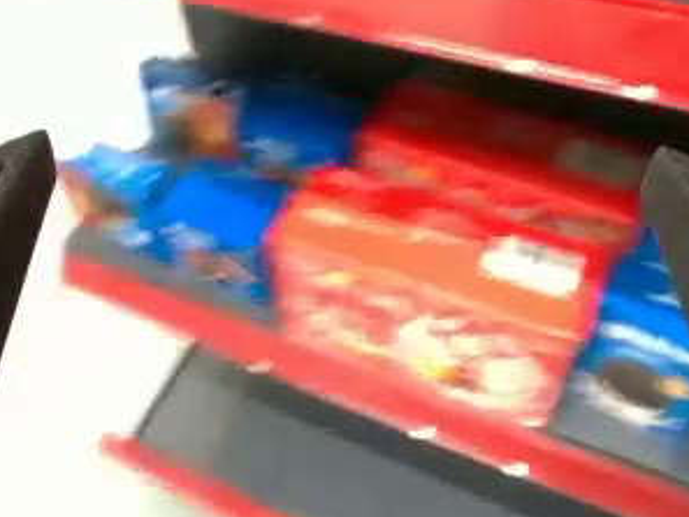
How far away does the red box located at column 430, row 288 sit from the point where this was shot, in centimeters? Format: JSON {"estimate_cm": 54.5}
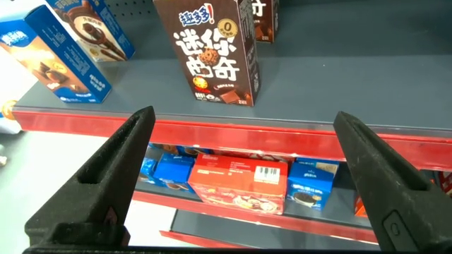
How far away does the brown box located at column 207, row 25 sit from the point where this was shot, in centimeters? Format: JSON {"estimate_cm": 23.6}
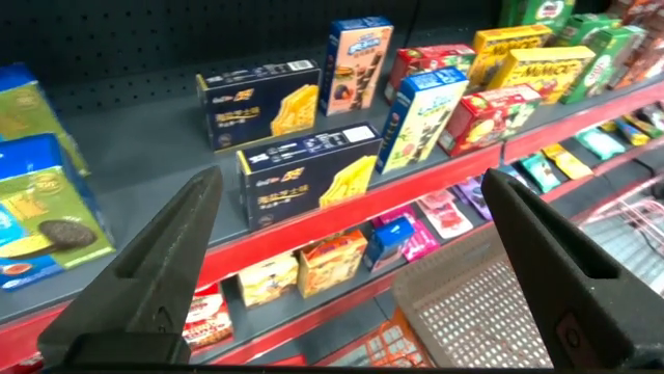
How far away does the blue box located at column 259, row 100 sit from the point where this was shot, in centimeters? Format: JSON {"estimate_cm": 47.8}
